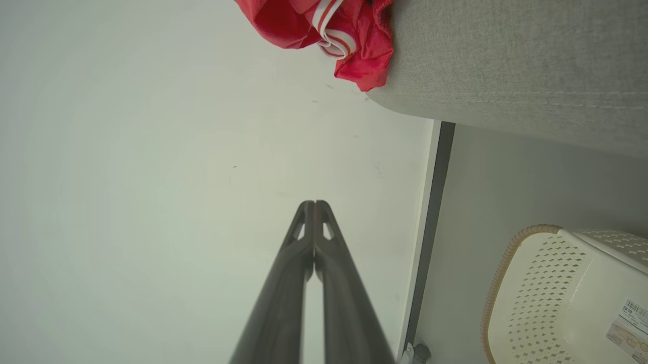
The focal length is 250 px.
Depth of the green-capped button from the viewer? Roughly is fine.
no green-capped button in view
The spot at <418, 328> vs the spot at <235, 90>: how much deeper into the scene is the first? Roughly is fine.
15in
What's the depth to the spot at <424, 68>? Roughly is fine.
9in
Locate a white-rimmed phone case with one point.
white-rimmed phone case not found
Can you see the seat? Reply YES or NO.
YES
Do you have the basket in sight? Reply YES or NO.
YES
Give the pixel coordinates of the clothing.
<328, 35>
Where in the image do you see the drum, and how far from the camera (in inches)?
no drum visible
